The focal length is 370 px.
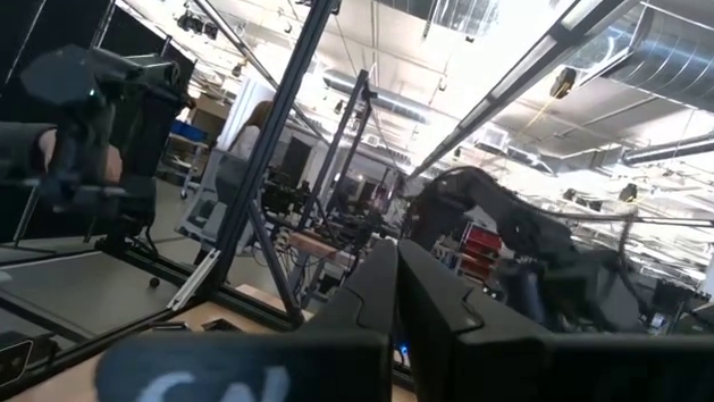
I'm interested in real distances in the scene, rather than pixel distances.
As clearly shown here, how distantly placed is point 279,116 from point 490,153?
4.09 metres

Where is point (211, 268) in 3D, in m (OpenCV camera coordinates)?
(-0.296, 0.137, 0.748)

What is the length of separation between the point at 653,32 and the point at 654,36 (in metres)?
0.03

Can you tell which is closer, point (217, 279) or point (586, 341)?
point (586, 341)

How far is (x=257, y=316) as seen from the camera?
741 mm

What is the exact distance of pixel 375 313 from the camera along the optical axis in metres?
0.06

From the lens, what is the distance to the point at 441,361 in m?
0.07

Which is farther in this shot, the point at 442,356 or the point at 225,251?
the point at 225,251

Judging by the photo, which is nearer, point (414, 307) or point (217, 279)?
point (414, 307)

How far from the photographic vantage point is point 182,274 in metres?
0.78

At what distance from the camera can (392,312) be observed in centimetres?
6.5

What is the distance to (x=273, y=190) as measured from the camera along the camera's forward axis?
6.692 ft

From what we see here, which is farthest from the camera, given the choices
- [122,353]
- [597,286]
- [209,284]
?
[209,284]

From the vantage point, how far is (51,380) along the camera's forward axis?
15.98 inches

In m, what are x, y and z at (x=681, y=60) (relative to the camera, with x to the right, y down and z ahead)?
(1.727, -0.746, 1.939)

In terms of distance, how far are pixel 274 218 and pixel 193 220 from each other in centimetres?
120.4

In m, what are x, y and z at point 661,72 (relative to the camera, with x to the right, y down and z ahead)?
(1.688, -0.715, 2.020)

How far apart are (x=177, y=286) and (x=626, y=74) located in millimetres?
2534

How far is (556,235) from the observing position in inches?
16.63

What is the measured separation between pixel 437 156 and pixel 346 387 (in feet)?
15.26

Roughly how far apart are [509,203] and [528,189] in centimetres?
432.8

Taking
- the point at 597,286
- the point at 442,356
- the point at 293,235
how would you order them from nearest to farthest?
the point at 442,356
the point at 597,286
the point at 293,235

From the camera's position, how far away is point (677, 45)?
74.90 inches
